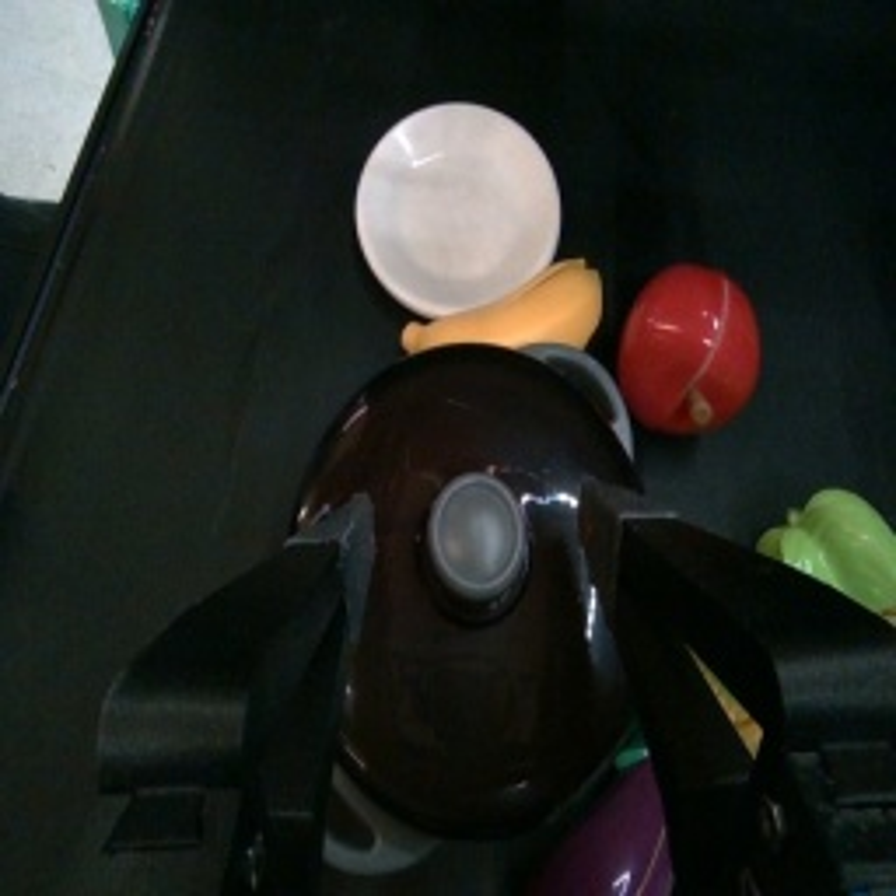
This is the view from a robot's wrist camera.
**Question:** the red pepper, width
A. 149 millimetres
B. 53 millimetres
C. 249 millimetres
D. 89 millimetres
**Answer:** B

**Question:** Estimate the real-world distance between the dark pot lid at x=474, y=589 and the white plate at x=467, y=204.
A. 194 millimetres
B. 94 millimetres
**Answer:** A

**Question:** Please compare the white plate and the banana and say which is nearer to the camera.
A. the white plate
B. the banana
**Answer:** B

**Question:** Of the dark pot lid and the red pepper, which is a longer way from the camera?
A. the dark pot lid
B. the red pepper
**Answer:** B

